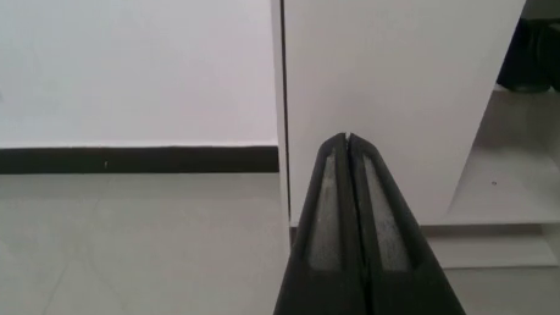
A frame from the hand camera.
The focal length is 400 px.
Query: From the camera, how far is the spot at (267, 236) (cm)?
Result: Around 62.2 cm
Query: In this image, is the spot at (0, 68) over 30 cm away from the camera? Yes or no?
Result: Yes
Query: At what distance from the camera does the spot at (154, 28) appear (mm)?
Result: Around 563 mm
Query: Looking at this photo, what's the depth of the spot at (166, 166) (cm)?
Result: Around 70.3 cm
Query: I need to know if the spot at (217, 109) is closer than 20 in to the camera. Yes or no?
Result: No
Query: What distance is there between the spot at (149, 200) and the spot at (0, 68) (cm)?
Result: Around 28.6 cm
